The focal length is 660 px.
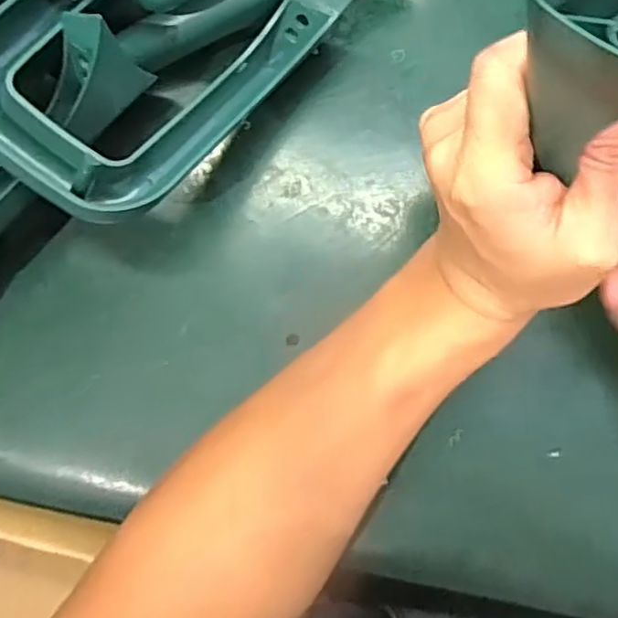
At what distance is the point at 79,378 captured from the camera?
366 mm

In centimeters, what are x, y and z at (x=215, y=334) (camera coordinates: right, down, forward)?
(-4.4, 0.7, 35.6)

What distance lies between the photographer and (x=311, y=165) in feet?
1.169

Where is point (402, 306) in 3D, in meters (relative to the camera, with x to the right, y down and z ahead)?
(0.040, -0.004, 0.278)

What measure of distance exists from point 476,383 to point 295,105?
17.7 cm

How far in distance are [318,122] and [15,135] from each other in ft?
0.489

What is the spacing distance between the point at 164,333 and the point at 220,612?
130mm

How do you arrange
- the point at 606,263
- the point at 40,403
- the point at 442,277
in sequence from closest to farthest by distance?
the point at 606,263 → the point at 442,277 → the point at 40,403

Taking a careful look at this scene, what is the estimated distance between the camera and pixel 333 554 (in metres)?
0.301

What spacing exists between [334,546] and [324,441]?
44 mm

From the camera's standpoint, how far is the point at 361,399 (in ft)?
0.902

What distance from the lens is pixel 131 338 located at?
363 mm

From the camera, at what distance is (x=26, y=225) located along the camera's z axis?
0.366 meters

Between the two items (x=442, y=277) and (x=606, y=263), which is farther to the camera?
(x=442, y=277)

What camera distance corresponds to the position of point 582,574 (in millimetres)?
333

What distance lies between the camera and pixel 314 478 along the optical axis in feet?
0.920

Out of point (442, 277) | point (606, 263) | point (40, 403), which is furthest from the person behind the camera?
point (40, 403)

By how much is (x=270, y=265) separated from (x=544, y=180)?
0.573 feet

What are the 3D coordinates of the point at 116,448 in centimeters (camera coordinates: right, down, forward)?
(-8.9, 5.9, 36.2)

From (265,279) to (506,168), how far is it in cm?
17.4

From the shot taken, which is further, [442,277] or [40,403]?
[40,403]

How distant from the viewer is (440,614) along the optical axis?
0.444 meters
